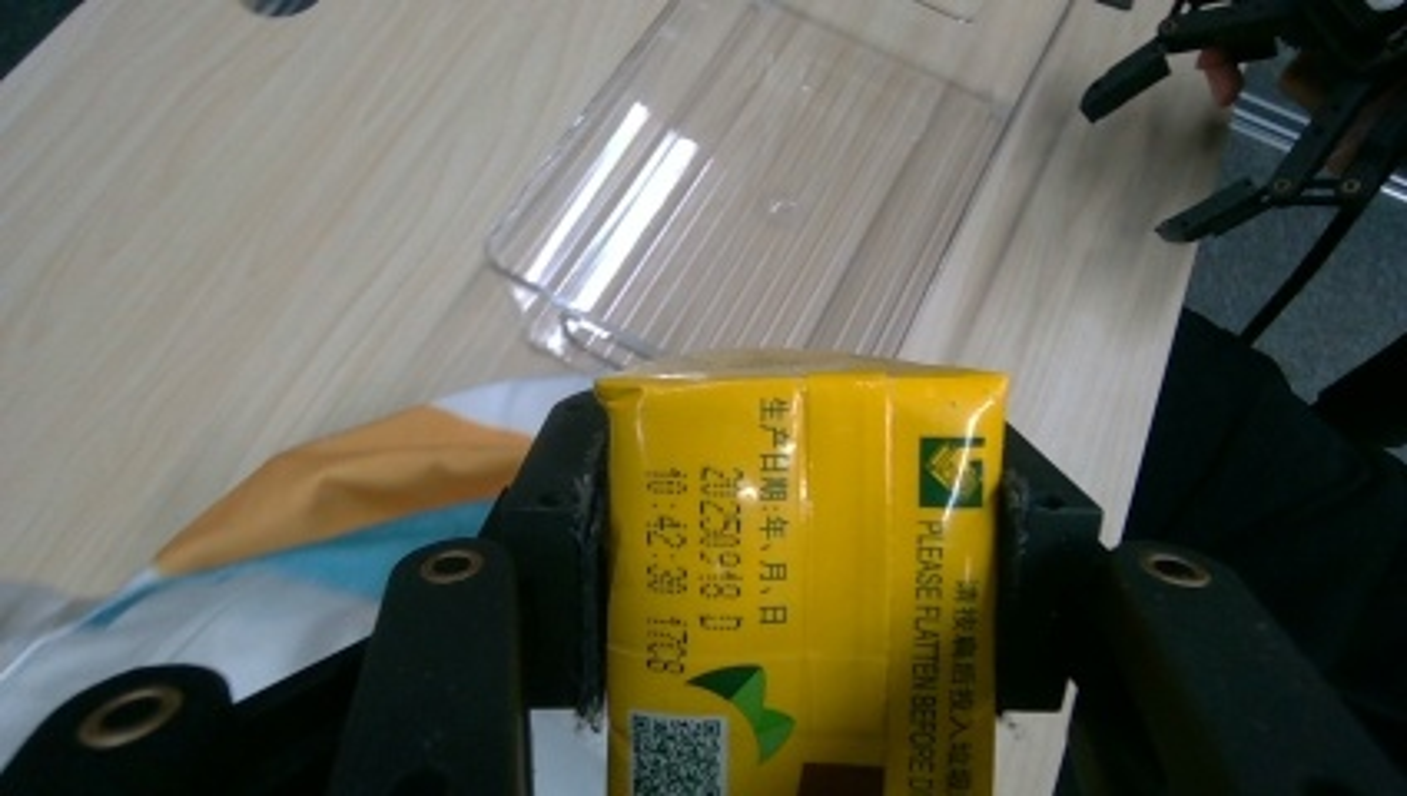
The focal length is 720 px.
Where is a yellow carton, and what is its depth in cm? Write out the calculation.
Position in the image: (808, 462)
Endpoints: (612, 573), (990, 573)
Span in the image = 990 - 612 = 378 px
Real span ~ 3.9 cm
Depth = focal length * real span / span in the image = 720 * 3.9 / 378 = 7.4 cm
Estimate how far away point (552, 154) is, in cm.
37.4
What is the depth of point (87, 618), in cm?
28.8
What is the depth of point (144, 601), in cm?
28.6
